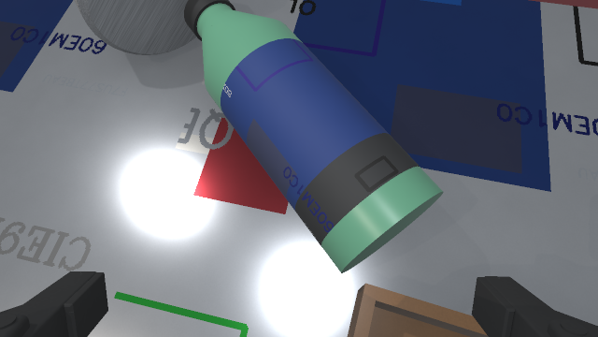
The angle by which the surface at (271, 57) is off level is 1°.
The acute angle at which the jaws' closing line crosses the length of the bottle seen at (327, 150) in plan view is 54°.
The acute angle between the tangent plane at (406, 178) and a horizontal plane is 23°.
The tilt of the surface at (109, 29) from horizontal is 90°.
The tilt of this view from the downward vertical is 24°.
